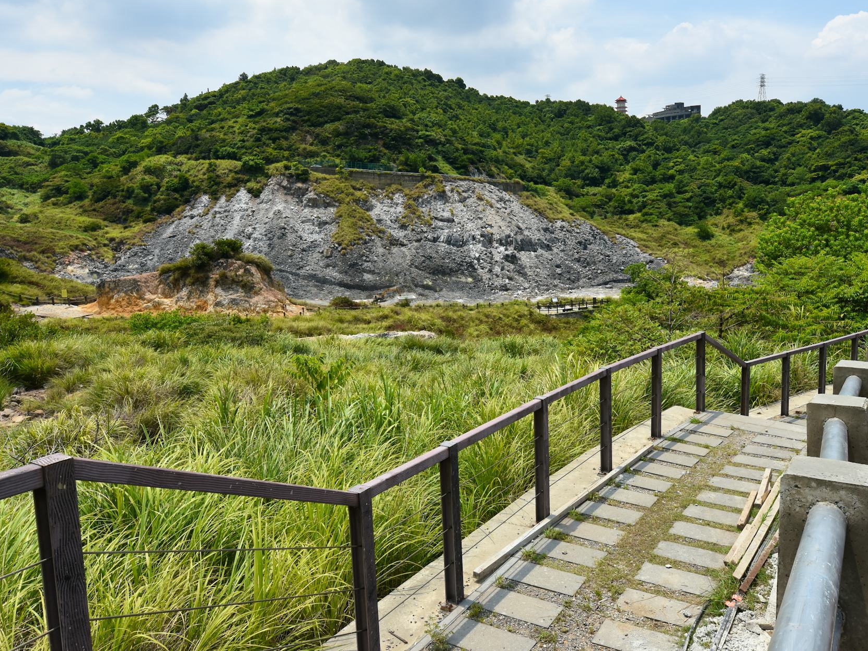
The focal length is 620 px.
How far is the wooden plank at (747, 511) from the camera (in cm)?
427.7
